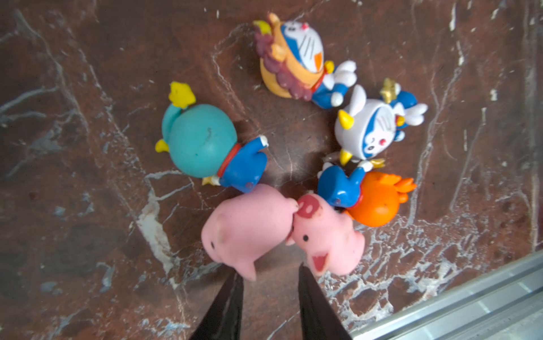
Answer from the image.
Comparing the teal-capped figurine at pixel (198, 139) and the orange-capped figurine at pixel (370, 194), the smaller distance from the camera belongs to the teal-capped figurine.
The segment joining the orange-capped figurine at pixel (370, 194) and the round pink plastic pig at pixel (247, 225) has a length of 7 cm.
For the round pink plastic pig at pixel (247, 225), the width is 3 cm.
